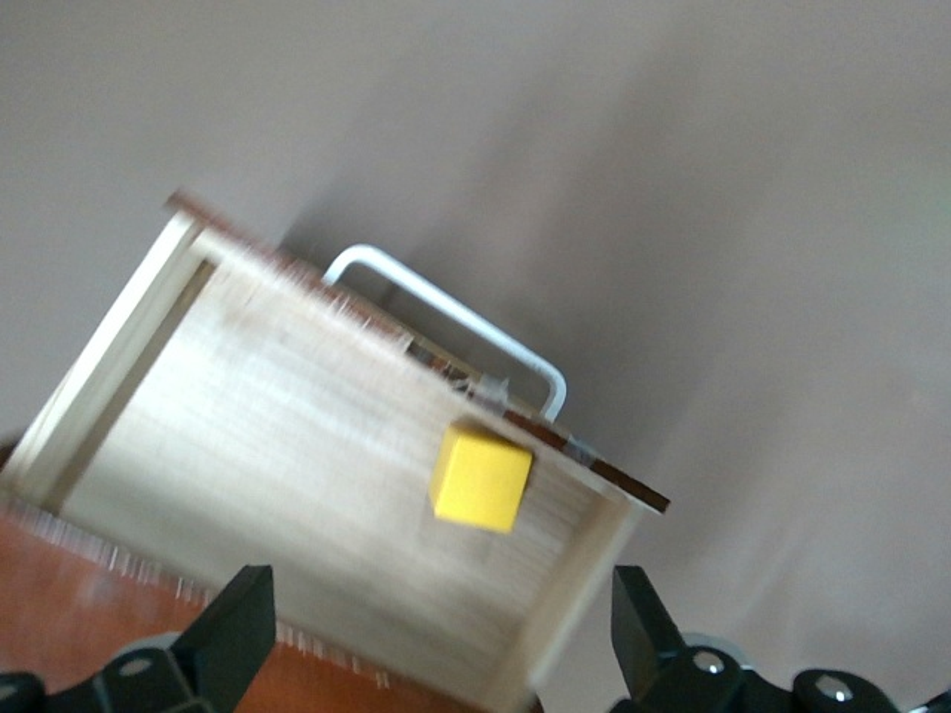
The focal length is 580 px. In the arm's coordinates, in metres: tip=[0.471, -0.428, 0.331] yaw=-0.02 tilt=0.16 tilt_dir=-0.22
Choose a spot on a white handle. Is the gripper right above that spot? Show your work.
White handle: pixel (367, 256)
Spot straight below the gripper: (412, 417)
Gap right in the picture ~ -0.024 m
Gap up in the picture ~ 0.107 m
Picture right, in the arm's axes = (cos(yaw), sin(yaw)) = (cos(-0.02), sin(-0.02)) = (1.000, -0.020)
Picture up, in the arm's axes = (-sin(yaw), cos(yaw)) = (0.020, 1.000)
Move = gap right * picture right + gap up * picture up = -0.024 * (1.000, -0.020) + 0.107 * (0.020, 1.000) = (-0.022, 0.107) m
Goal = tip + move = (0.471, -0.428) + (-0.022, 0.107) = (0.449, -0.321) m
Distance to move = sqrt((-0.022)**2 + 0.107**2) = 0.109 m
Lined up (within 0.02 m)? 0.109 >= 0.02, so no
